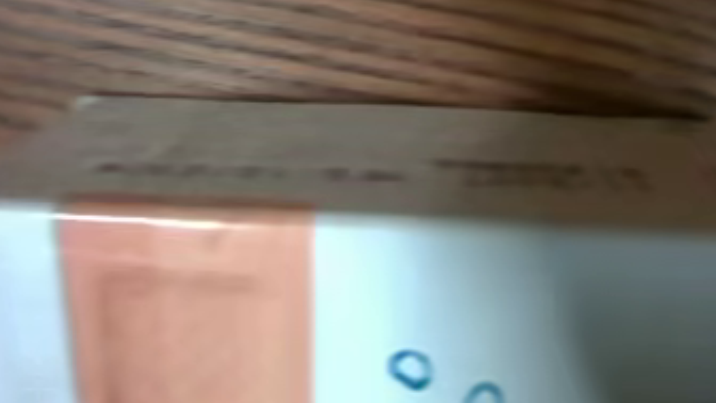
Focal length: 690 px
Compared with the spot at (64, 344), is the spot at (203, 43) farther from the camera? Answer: Yes.
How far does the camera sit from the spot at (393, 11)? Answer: 80 mm.
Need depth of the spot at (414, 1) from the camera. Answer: 79 mm.
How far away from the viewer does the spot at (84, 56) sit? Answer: 85 mm.
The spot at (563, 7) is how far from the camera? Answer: 78 mm.
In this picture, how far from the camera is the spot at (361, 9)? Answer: 80 mm.
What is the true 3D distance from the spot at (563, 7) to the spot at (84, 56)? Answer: 57 mm.
